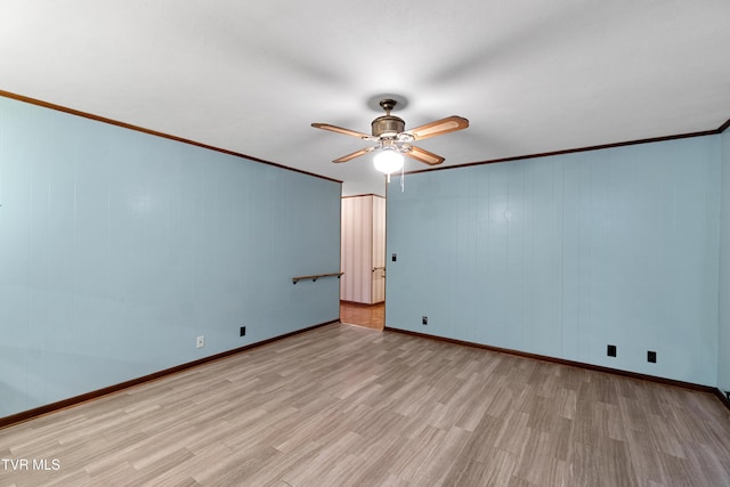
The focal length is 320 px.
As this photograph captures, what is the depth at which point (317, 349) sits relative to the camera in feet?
13.5

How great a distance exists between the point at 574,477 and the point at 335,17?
9.45 ft

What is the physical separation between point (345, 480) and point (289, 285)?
119 inches

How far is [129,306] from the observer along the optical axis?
2.97 metres

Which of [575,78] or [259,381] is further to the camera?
[259,381]

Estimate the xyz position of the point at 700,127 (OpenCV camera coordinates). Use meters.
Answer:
(3.09, -1.07, 2.91)

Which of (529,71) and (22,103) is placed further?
(22,103)

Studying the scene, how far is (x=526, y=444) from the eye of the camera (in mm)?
2215

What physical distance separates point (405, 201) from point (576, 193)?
2.22m

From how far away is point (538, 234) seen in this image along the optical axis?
3.86 m

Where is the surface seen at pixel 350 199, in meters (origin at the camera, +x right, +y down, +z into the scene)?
(-0.33, -1.02, 7.28)

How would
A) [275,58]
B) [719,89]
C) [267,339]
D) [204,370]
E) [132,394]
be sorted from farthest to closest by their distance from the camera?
[267,339] > [204,370] > [132,394] > [719,89] > [275,58]

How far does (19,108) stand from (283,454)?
3.19 meters

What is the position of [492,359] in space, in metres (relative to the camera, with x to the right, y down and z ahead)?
(1.55, 1.41, 3.85)

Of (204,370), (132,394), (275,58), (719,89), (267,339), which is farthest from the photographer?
(267,339)

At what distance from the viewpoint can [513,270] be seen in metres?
4.01

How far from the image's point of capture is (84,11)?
4.96 feet

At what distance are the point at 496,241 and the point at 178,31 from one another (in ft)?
12.5

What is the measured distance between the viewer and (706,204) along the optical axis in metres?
3.04

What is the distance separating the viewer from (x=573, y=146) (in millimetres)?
3523

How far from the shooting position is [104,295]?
2812mm

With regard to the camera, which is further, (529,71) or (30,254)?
(30,254)

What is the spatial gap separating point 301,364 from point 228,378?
0.77 m
